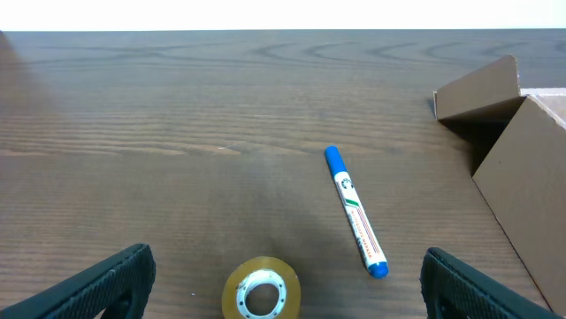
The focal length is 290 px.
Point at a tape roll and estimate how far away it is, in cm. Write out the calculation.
Location: (262, 270)
Edge pixels: (225, 287), (299, 287)
Span in pixels = 299 - 225 = 74 px
True span: about 5.4 cm
Distance = focal length * true span / span in pixels = 290 * 5.4 / 74 = 21.2 cm
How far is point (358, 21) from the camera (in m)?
0.555
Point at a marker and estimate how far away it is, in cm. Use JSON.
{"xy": [368, 245], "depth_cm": 23.3}
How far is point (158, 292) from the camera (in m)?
0.221
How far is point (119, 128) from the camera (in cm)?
35.8
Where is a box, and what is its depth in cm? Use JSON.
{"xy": [519, 175], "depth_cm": 23.6}
